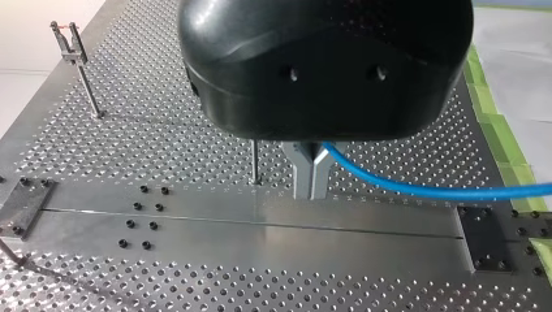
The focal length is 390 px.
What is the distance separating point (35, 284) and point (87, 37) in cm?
56.9

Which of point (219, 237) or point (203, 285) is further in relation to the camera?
point (219, 237)

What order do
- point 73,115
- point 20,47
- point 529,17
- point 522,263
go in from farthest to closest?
point 20,47, point 529,17, point 73,115, point 522,263

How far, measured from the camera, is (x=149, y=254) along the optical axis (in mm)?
505

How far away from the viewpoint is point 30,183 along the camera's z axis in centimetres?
57.1

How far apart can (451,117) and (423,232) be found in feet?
0.852

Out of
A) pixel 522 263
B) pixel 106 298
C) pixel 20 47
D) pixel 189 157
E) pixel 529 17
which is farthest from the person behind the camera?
pixel 20 47

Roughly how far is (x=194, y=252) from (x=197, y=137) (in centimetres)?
21.6

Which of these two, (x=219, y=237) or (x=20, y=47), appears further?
(x=20, y=47)

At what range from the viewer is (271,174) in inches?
23.66

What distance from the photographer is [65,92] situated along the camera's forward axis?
2.350 feet

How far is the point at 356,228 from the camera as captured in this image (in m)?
0.541

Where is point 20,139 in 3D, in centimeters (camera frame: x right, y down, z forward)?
(-41.6, -4.6, 63.4)

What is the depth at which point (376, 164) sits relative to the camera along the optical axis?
62.0 cm

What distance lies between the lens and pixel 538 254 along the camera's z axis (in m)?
0.521

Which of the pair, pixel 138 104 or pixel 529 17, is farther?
pixel 529 17

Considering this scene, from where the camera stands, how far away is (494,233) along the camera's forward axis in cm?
53.7

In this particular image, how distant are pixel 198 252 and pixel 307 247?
14.2cm

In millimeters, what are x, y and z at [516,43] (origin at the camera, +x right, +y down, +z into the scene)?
(518, -275, 872)

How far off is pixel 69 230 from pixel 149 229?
103 millimetres

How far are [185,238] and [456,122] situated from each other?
0.494 m

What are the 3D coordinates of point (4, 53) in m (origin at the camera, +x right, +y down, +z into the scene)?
(-1.242, -0.516, 1.778)

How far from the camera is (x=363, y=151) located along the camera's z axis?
0.639 m
